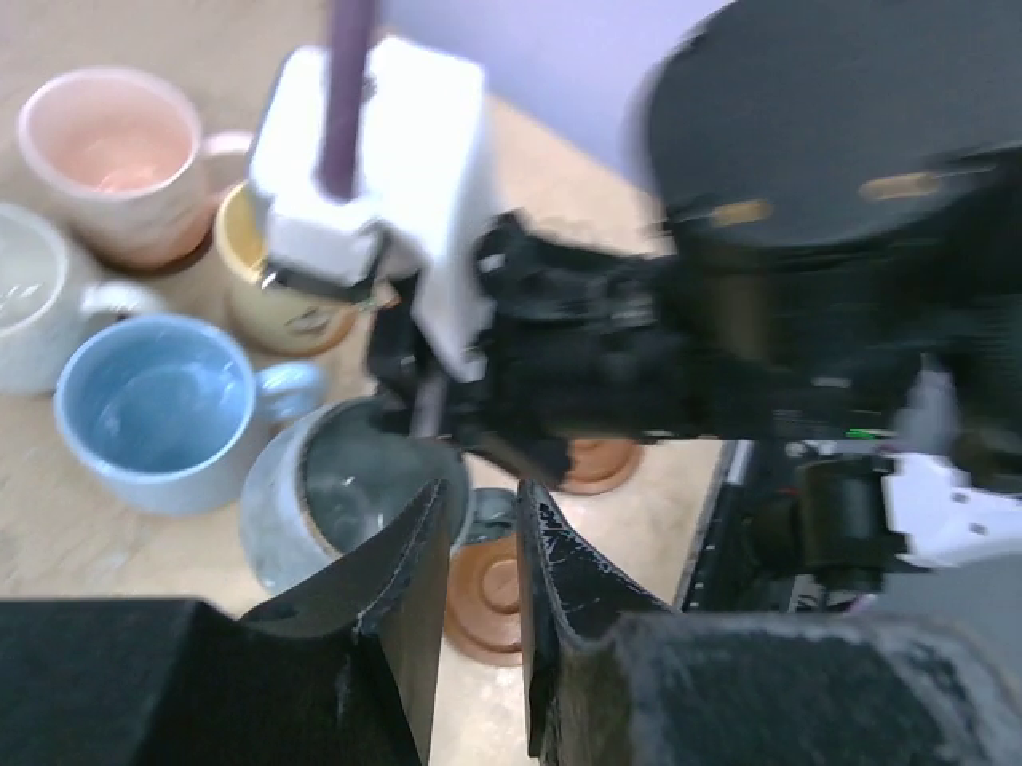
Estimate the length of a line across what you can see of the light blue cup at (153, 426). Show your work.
True size ≈ 9.5 cm
Endpoints: (104, 482), (232, 340)
Size in pixels = √((232 − 104)² + (482 − 340)²) = 191 px
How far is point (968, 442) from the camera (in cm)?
14.5
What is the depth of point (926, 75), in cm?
8.9
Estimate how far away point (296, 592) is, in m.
0.081
